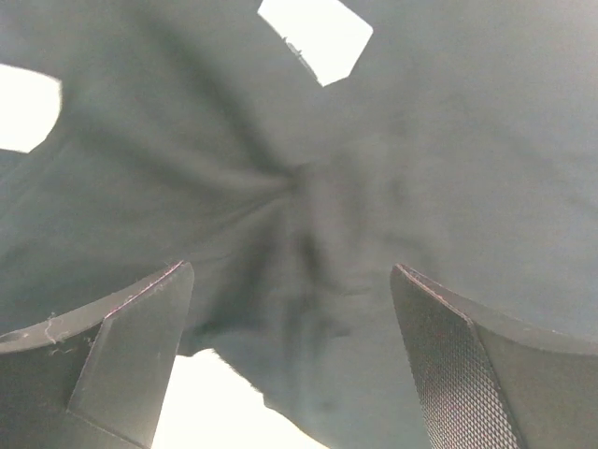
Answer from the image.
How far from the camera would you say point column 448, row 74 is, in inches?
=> 8.5 in
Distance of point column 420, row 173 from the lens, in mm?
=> 226 mm
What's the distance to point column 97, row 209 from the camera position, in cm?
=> 17.8 cm
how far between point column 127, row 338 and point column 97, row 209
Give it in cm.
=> 10.4 cm
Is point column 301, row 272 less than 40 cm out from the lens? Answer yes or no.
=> Yes
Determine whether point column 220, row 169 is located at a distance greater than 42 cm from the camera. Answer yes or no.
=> No
